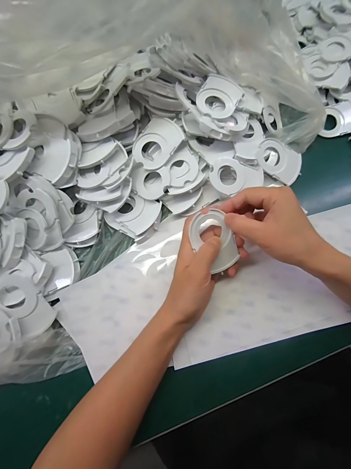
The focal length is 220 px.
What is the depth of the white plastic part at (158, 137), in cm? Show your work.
Edge pixels: (176, 124), (144, 167)
Actual size ≈ 7.7 cm
Size in pixels = sqrt((176 - 144)^2 + (167 - 124)^2) = 54 px
Distance from the camera = focal length * actual size / size in pixels = 220 * 7.7 / 54 = 31.4 cm
